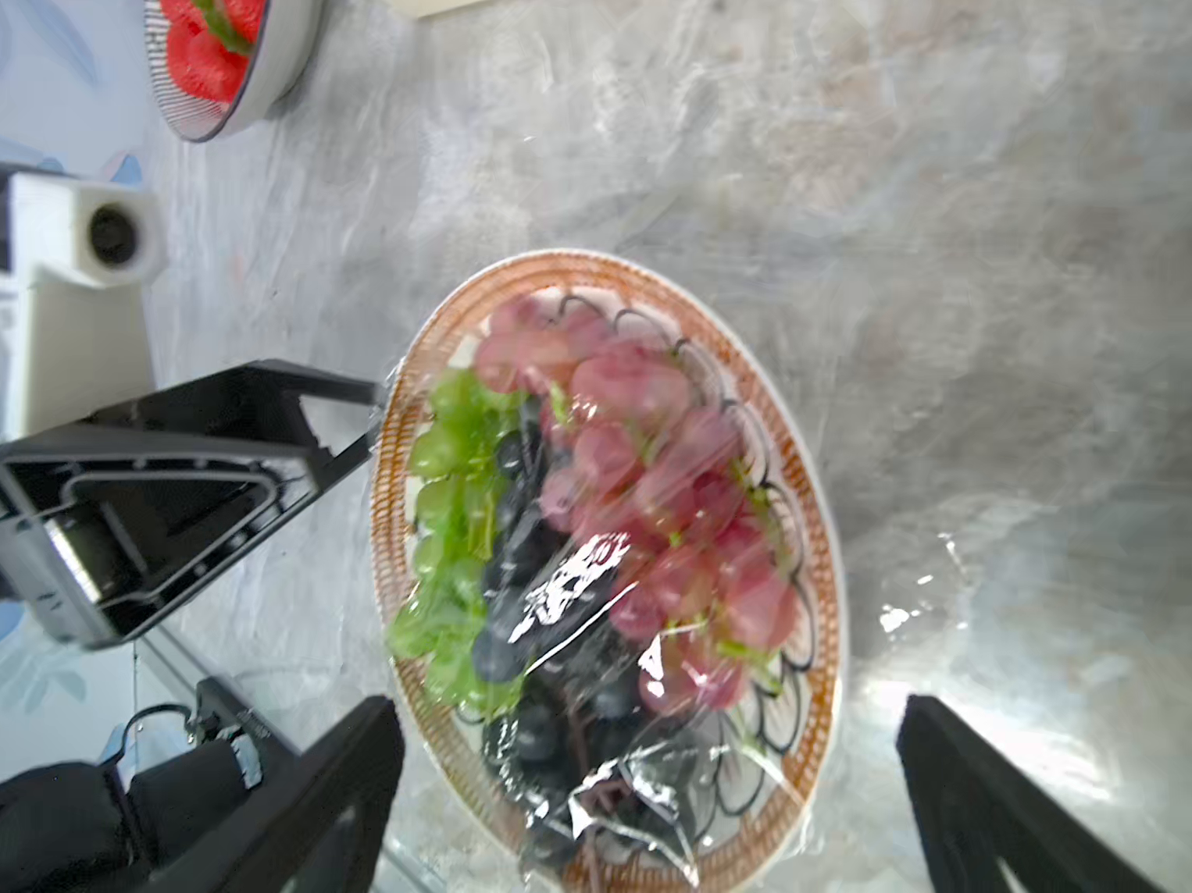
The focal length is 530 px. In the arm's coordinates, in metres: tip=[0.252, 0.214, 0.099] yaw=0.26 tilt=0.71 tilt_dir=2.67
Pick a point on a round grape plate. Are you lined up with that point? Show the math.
Round grape plate: pixel (763, 780)
Spot straight below the gripper: (764, 634)
Error right in the picture: about -0.006 m
Error up in the picture: about -0.045 m
Picture right, in the arm's axes = (cos(yaw), sin(yaw)) = (cos(0.26), sin(0.26)) = (0.966, 0.257)
Picture up, in the arm's axes = (-sin(yaw), cos(yaw)) = (-0.257, 0.966)
Move = error right * picture right + error up * picture up = -0.006 * (0.966, 0.257) + (-0.045) * (-0.257, 0.966) = (0.006, -0.045) m
Goal = tip + move = (0.252, 0.214) + (0.006, -0.045) = (0.258, 0.169) m
Distance to move = sqrt(0.006^2 + (-0.045)^2) = 0.045 m
Lined up (within 0.02 m)? 0.045 >= 0.02, so no
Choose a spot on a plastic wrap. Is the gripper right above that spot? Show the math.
Plastic wrap: pixel (607, 641)
Spot straight below the gripper: (764, 634)
Error right in the picture: about -0.048 m
Error up in the picture: about -0.011 m
Picture right, in the arm's axes = (cos(yaw), sin(yaw)) = (cos(0.26), sin(0.26)) = (0.966, 0.257)
Picture up, in the arm's axes = (-sin(yaw), cos(yaw)) = (-0.257, 0.966)
Move = error right * picture right + error up * picture up = -0.048 * (0.966, 0.257) + (-0.011) * (-0.257, 0.966) = (-0.044, -0.023) m
Goal = tip + move = (0.252, 0.214) + (-0.044, -0.023) = (0.208, 0.191) m
Distance to move = sqrt((-0.044)^2 + (-0.023)^2) = 0.050 m
Lined up (within 0.02 m)? 0.050 >= 0.02, so no
